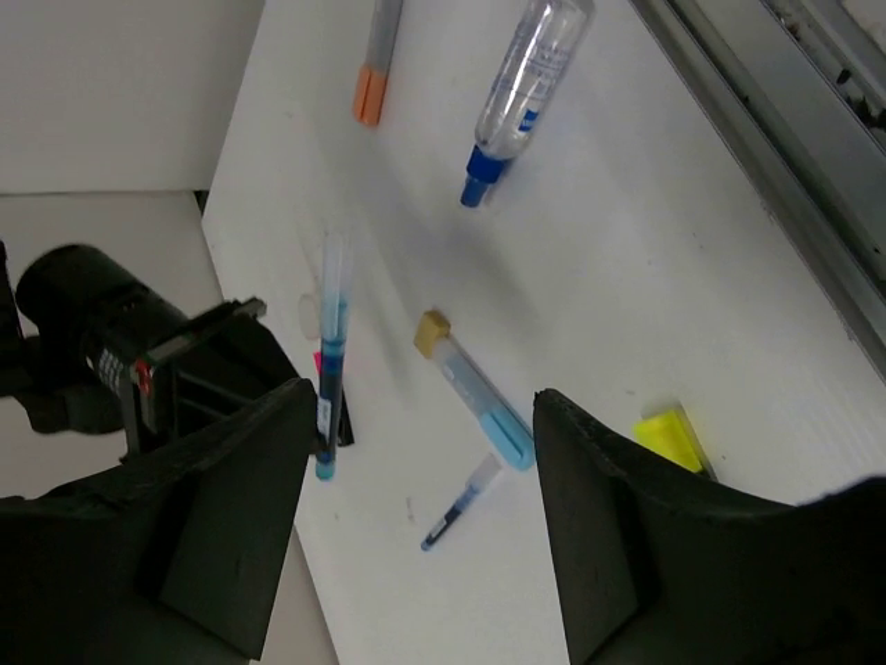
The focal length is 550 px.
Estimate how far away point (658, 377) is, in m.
0.290
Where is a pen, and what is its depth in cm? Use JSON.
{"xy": [485, 474], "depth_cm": 41.3}
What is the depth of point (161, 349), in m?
0.254
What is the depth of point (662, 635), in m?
0.068
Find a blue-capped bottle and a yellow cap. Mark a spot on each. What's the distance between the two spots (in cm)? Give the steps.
Blue-capped bottle: pixel (551, 27), depth ≈ 28.5 cm
Yellow cap: pixel (666, 432), depth ≈ 27.7 cm
Difference across the image ≈ 22.0 cm
Depth difference = 28.5 − 27.7 = 0.8 cm
Straight-line distance = √(difference across the image² + depth difference²) = √(22.0² + 0.8²) = 22.0 cm
